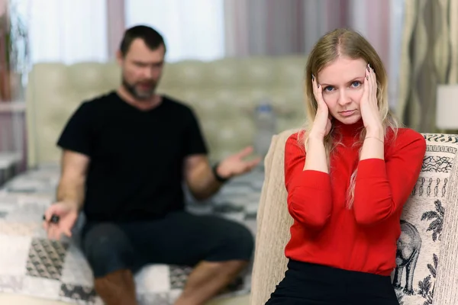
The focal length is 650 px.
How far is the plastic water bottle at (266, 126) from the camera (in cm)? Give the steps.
Endpoints: (263, 102), (263, 156)
Real span ≈ 32.9 cm
Span in the image = 156 - 102 = 54 px
Distance from the camera = focal length × real span / span in the image = 650 × 32.9 / 54 = 396.0 cm
